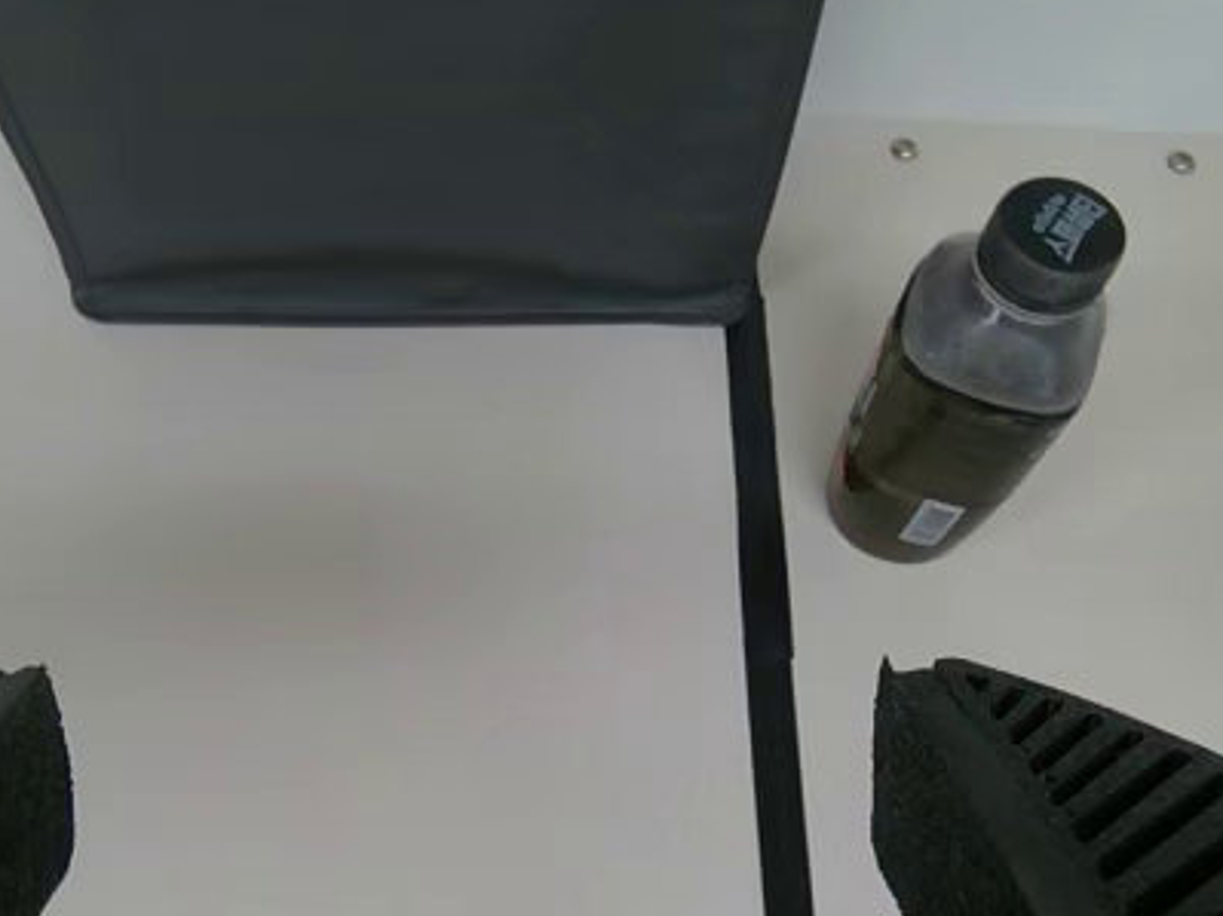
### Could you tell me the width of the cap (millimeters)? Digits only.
38

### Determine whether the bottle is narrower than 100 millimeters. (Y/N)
Y

